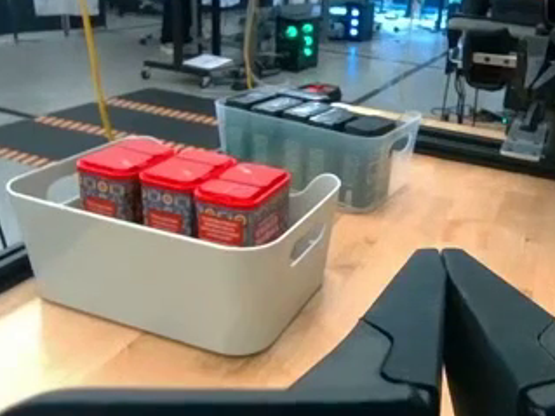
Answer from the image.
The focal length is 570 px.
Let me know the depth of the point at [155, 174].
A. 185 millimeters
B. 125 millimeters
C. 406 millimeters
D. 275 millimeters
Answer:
C.
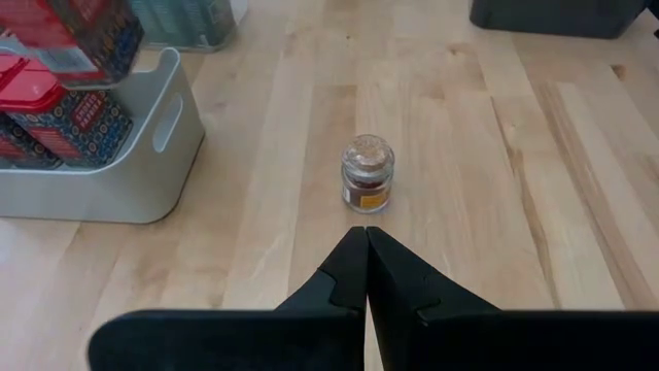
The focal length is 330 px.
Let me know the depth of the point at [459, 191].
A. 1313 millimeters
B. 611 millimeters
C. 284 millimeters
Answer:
C.
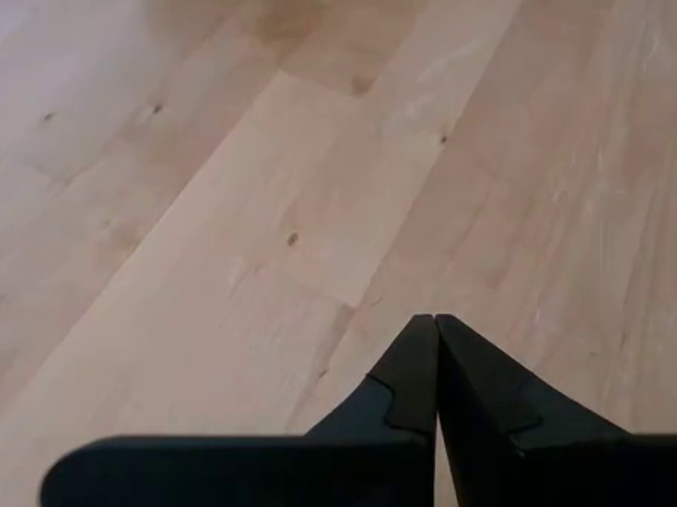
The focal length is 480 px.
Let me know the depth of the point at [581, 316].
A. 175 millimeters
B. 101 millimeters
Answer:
A.
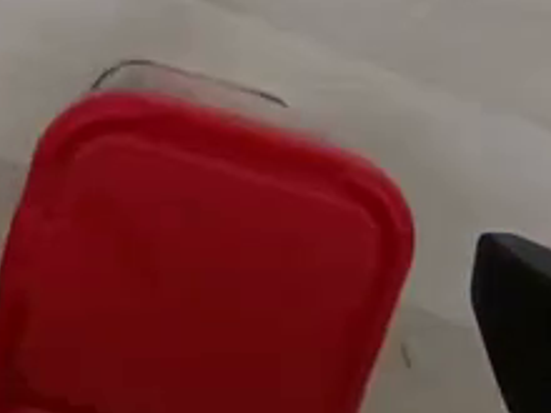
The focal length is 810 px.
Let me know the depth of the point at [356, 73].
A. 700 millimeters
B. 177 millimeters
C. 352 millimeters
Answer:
B.
